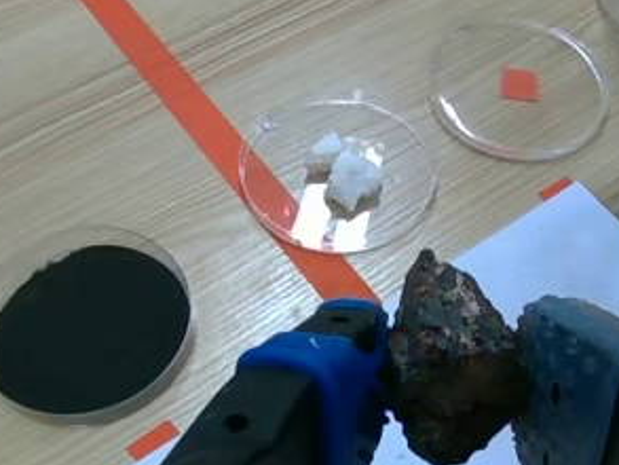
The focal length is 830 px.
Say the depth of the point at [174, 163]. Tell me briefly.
Looks like 0.406 metres.

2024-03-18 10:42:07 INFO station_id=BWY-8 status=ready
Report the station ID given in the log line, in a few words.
BWY-8

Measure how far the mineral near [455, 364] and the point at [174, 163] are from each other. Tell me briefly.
~0.293 metres

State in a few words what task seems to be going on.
Sorting or moving mineral samples

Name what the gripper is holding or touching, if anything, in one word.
Rock

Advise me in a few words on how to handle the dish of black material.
Keep it level; avoid spilling

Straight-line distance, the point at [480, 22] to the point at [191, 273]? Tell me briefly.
Around 0.215 metres.

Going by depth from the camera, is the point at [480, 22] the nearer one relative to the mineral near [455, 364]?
No.

